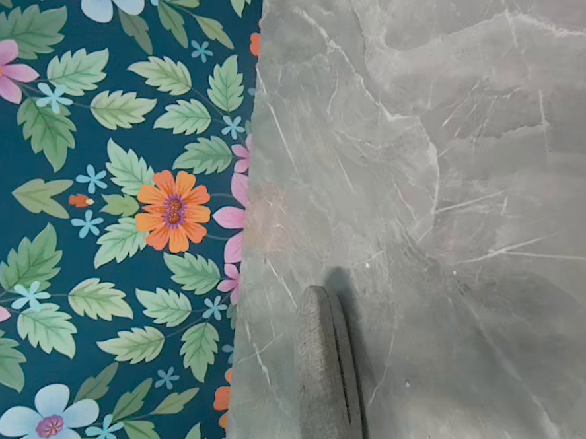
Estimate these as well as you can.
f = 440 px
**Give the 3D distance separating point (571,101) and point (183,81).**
Approximately 58.3 cm.

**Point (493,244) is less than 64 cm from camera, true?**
Yep.

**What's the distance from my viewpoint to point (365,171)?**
Looks like 41.3 cm.

